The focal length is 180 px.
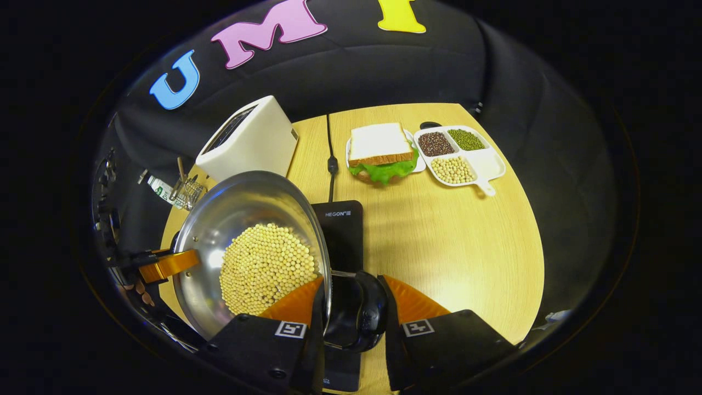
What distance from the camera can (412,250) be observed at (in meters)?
0.22

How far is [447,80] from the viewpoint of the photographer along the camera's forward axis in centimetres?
44.1

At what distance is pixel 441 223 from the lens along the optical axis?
229mm

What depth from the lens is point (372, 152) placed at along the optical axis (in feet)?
0.90

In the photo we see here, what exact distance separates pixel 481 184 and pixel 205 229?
442mm

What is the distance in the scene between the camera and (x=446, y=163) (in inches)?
10.46

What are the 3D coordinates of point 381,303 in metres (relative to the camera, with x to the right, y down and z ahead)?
(0.019, 0.071, 0.091)

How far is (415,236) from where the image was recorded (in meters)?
0.23

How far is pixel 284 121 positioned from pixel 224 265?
364mm

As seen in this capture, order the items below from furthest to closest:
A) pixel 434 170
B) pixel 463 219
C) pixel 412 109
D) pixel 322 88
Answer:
pixel 322 88, pixel 412 109, pixel 434 170, pixel 463 219

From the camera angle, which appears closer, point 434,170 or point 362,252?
point 362,252

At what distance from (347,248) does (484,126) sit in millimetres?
868

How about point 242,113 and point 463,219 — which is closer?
point 463,219

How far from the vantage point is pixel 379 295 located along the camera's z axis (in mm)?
97

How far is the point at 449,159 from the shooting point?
268 millimetres

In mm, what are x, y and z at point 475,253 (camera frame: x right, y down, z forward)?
(170, 80, 189)

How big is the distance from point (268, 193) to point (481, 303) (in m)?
0.32

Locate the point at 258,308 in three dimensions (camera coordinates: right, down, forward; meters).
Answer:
(-0.114, 0.149, 0.159)

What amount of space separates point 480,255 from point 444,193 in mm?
124

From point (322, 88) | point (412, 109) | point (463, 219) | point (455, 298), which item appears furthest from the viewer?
point (322, 88)

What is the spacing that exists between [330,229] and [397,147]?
177mm

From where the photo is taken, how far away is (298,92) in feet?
1.62

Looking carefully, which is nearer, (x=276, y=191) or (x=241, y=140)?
(x=276, y=191)
